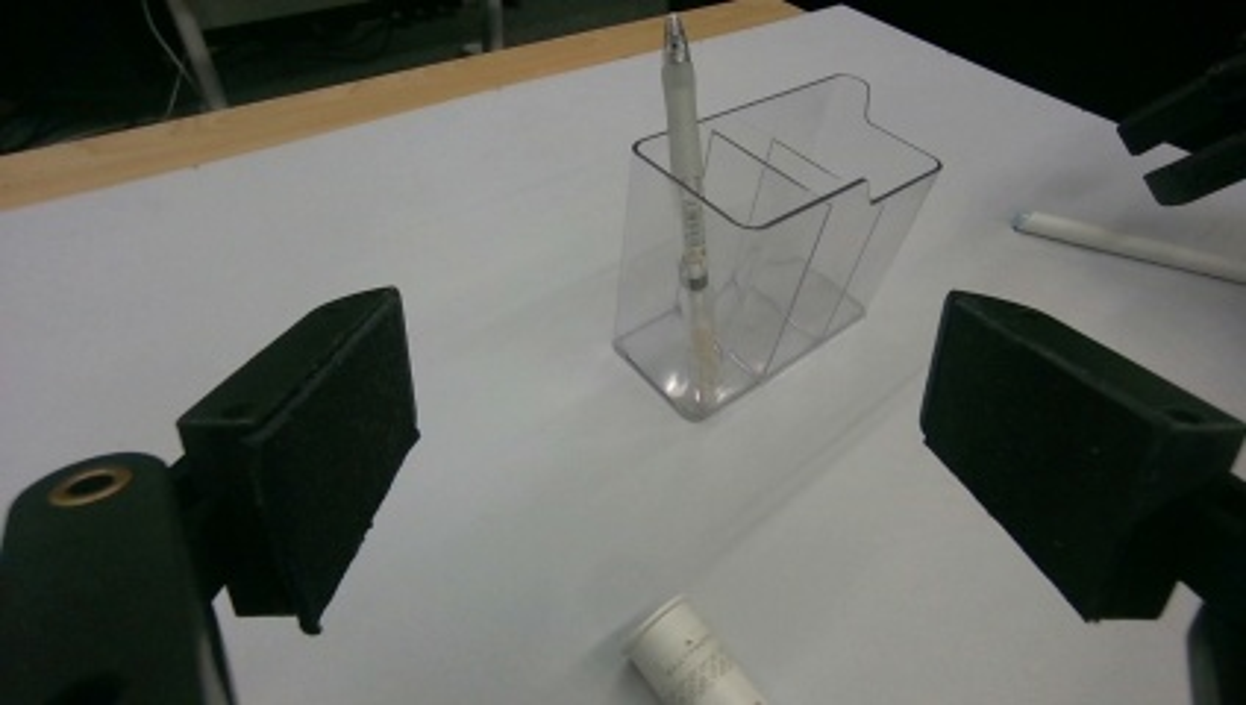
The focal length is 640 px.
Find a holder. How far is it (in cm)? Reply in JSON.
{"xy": [818, 233], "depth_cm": 22.7}
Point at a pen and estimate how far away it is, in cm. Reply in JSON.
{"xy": [677, 57], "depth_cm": 21.8}
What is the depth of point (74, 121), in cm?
153.4
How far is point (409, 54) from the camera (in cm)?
195.5
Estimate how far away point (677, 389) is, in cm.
27.1
